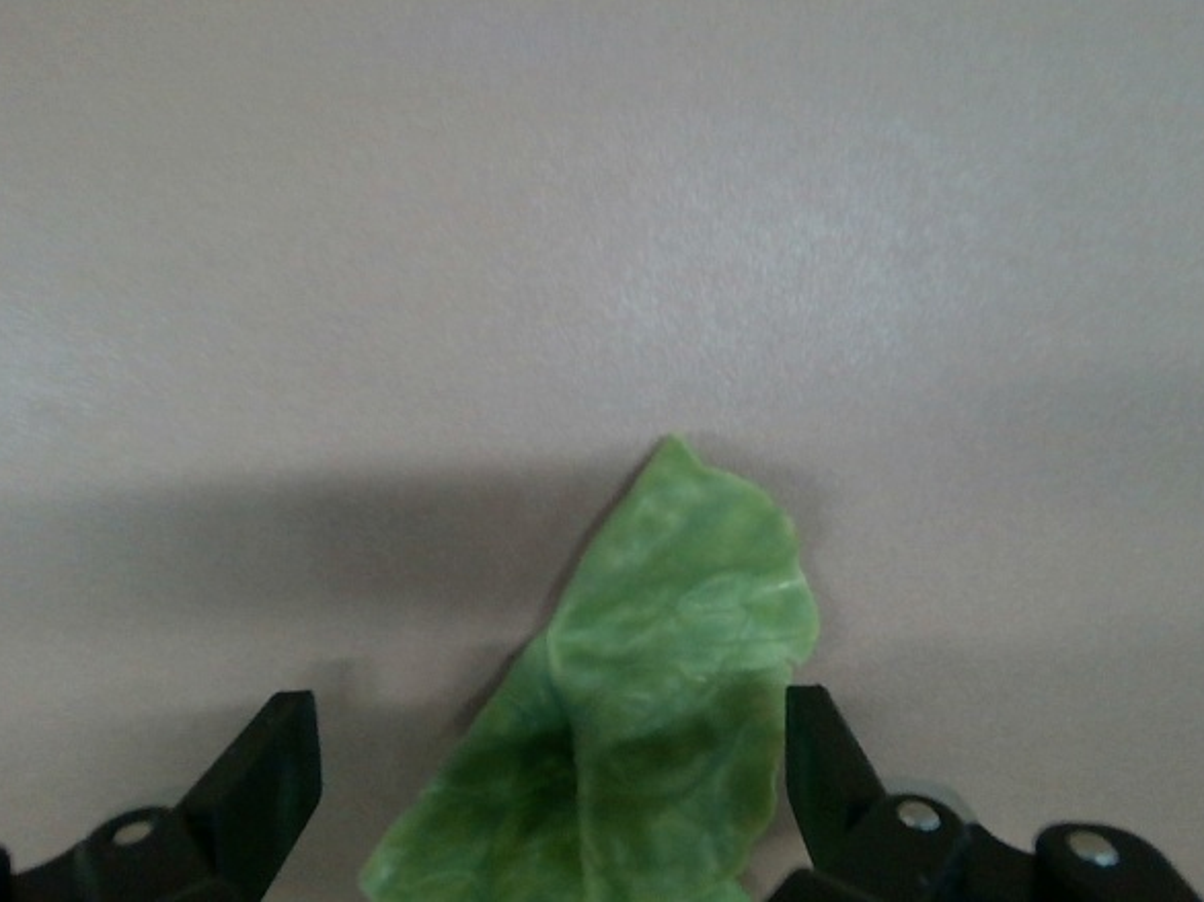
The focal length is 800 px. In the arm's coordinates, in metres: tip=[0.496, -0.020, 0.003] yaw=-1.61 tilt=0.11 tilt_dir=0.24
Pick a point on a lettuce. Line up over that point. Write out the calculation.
Lettuce: pixel (631, 718)
Where the gripper would land: (554, 701)
Offset right in the picture ≈ 0.016 m
Offset up in the picture ≈ 0.001 m
Picture right, in the arm's axes = (cos(yaw), sin(yaw)) = (cos(-1.61), sin(-1.61)) = (-0.039, -0.999)
Picture up, in the arm's axes = (-sin(yaw), cos(yaw)) = (0.999, -0.039)
Move = offset right × picture right + offset up × picture up = 0.016 × (-0.039, -0.999) + 0.001 × (0.999, -0.039) = (0.000, -0.016) m
Target = tip + move = (0.496, -0.020) + (0.000, -0.016) = (0.496, -0.036) m
Length of the move = √(0.000² + (-0.016)²) = 0.016 m
Lined up before the move (within 0.02 m)? 0.016 < 0.02, so yes
